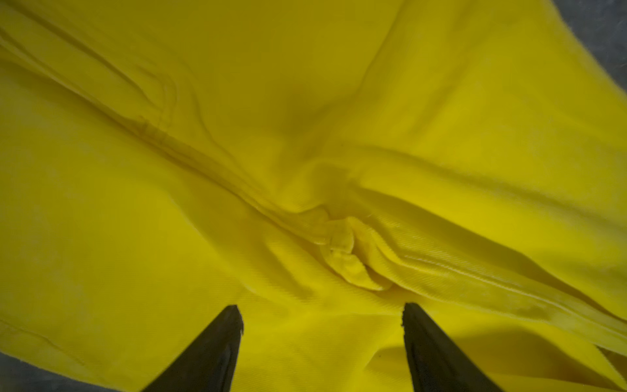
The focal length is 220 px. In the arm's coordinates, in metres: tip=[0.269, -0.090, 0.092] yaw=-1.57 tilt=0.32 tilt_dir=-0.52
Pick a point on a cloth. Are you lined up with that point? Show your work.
Cloth: pixel (321, 162)
Going straight down, the gripper lands at: (304, 267)
Error right in the image ≈ 0.016 m
Error up in the image ≈ 0.058 m
Image right, in the arm's axes = (cos(yaw), sin(yaw)) = (cos(-1.57), sin(-1.57)) = (0.001, -1.000)
Image up, in the arm's axes = (-sin(yaw), cos(yaw)) = (1.000, 0.001)
Move = error right × image right + error up × image up = 0.016 × (0.001, -1.000) + 0.058 × (1.000, 0.001) = (0.058, -0.016) m
New position = tip + move = (0.269, -0.090) + (0.058, -0.016) = (0.327, -0.106) m
Length of the move = √(0.058² + (-0.016)²) = 0.060 m
Lined up (within 0.02 m)? 0.060 ≥ 0.02, so no
